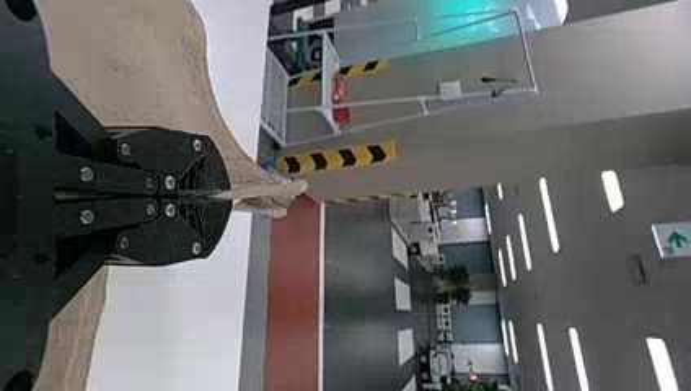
> what's the real distance point (162, 321) to point (569, 105)
[A] 1.5 m
[B] 4.8 m
[C] 2.2 m
[D] 3.2 m
C
> Roughly how much farther back than point (569, 105) is point (287, 57)?
[A] 1.0 m
[B] 1.4 m
[C] 0.7 m
C
> In this image, which is closer: point (162, 321) or point (571, 123)?
[A] point (162, 321)
[B] point (571, 123)
A
> What's the 3D distance point (287, 57) to point (440, 82)?
[A] 2.1 m
[B] 1.1 m
[C] 0.6 m
[D] 0.4 m
B
> Order point (465, 360) and point (440, 82) by distance to the camera: which is closest?
[A] point (440, 82)
[B] point (465, 360)
A
> What's the depth of point (256, 271) in this frame?
[A] 1.4 m
[B] 2.1 m
[C] 0.6 m
[D] 0.9 m
B
> Give an estimate of the distance between point (571, 123) and point (465, 360).
[A] 4.8 m
[B] 7.8 m
[C] 12.8 m
C
